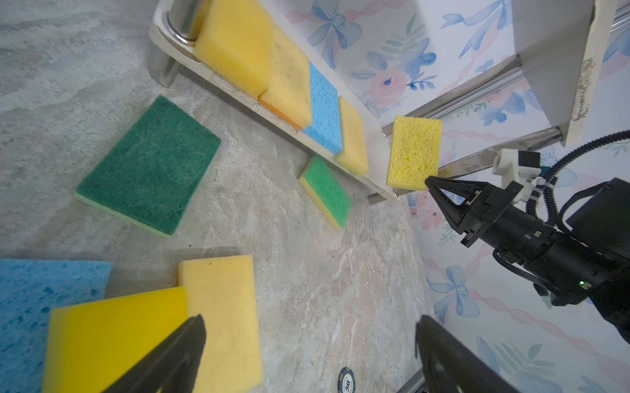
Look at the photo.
Which word, right or left, makes 'the bright yellow sponge near column 353, row 157 is not to the ___ of the gripper' true from the camera's view?

Left.

If you removed whichever of the green sponge near column 143, row 182 or the blue sponge near column 325, row 130 is further right in the image, which would remain?

The green sponge.

Would an on-camera flash light the green sponge near column 143, row 182 more strongly than the pale yellow sponge near column 414, row 160?

Yes.

If a tape measure were stretched from the blue sponge near column 325, row 130 to the green sponge near column 143, row 182, which way would it unroll in the image, left or right?

Left.

Turn this photo upside down. Is the gripper then to the left or right of the pale yellow sponge near column 414, row 160?

Right.

